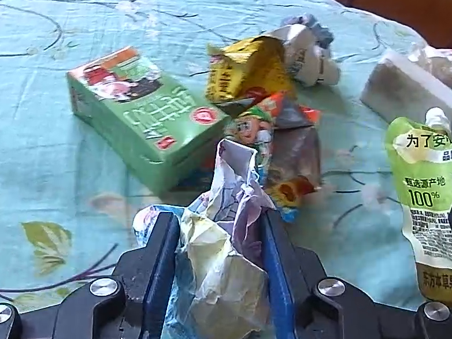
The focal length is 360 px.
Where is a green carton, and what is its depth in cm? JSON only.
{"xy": [147, 122], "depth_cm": 17.5}
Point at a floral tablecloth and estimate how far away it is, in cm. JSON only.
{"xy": [2, 214], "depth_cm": 15.5}
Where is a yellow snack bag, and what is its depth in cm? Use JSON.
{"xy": [245, 75], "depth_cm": 21.0}
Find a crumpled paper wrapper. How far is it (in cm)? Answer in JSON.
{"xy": [225, 272], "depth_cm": 9.7}
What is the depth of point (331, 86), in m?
0.291
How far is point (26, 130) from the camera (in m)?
0.192
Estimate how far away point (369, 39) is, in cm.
37.8
